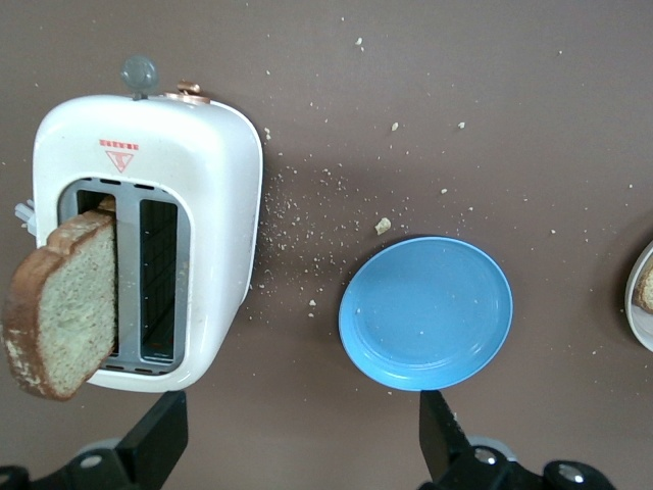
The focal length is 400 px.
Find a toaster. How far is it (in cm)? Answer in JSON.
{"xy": [214, 203], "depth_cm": 26.5}
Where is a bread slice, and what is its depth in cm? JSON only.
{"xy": [61, 307], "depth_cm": 22.8}
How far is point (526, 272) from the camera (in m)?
0.457
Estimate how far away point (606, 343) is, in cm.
49.2
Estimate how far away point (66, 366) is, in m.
0.243
